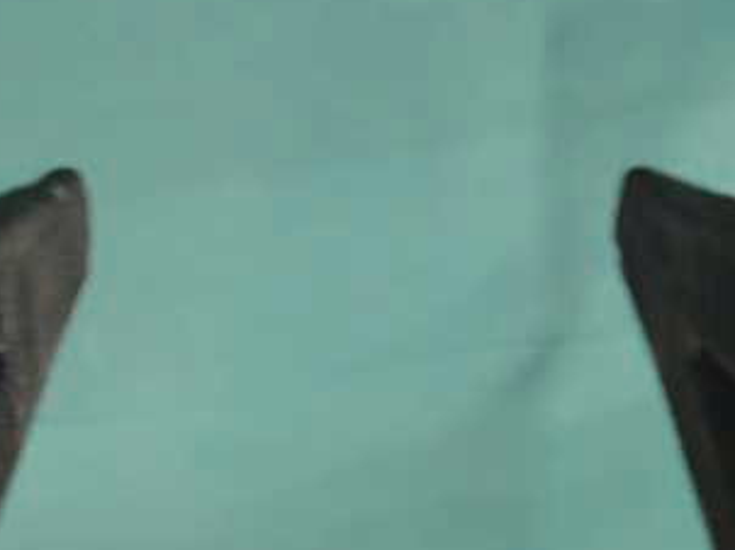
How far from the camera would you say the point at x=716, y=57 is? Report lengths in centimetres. about 43.8 cm
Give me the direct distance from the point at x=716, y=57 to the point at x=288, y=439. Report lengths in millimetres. about 170 mm
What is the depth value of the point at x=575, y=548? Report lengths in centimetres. about 51.9 cm
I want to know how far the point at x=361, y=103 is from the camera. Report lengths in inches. about 16.7 in
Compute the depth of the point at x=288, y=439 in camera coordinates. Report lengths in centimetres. about 47.4 cm
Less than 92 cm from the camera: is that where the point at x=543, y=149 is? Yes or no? yes
